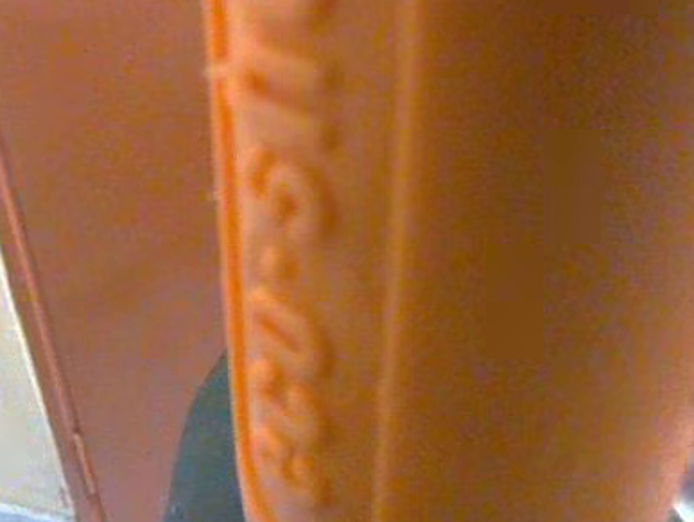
Estimate how far from the lens point <277, 406> is. (Unit: metres)
Answer:
0.067
Which is the closer of the two, point <51, 495> or point <664, 508>?
Answer:
point <664, 508>
Camera-to-point <307, 481> range (metres)?
Answer:
0.067
Depth estimate for point <36, 406>, please. (Unit: metres)
Answer:
1.050
Give the depth of point <339, 411> relative to the camera. (Unit: metres)
Answer:
0.063
Compute the depth of point <555, 465> in camera coordinates. (Unit: metres)
Answer:
0.060
